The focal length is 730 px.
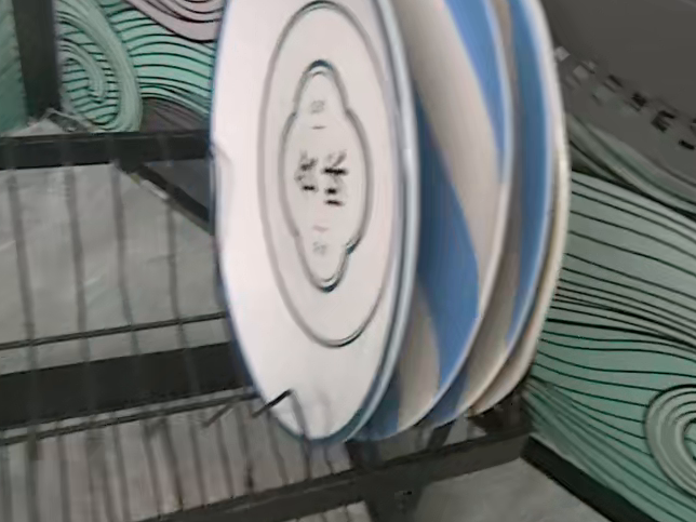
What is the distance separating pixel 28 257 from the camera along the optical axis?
0.641m

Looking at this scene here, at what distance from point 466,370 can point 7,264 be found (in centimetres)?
50.2

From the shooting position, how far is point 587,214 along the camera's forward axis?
1.673 feet

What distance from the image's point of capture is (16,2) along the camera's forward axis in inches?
28.87

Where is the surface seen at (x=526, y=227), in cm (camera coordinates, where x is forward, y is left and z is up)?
(23.2, -5.8, 1.0)

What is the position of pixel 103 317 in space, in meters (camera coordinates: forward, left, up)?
(0.611, 0.200, -0.044)

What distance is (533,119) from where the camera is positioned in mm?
229

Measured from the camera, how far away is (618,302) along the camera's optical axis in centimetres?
52.6

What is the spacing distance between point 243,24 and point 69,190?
1.289 ft

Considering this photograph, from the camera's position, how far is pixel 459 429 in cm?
30.2

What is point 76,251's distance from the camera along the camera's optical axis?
2.132 ft

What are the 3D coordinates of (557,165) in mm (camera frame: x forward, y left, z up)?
(227, -67, 28)

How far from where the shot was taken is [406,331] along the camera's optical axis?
264 millimetres

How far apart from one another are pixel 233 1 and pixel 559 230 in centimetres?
19.7

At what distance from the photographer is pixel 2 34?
744 millimetres
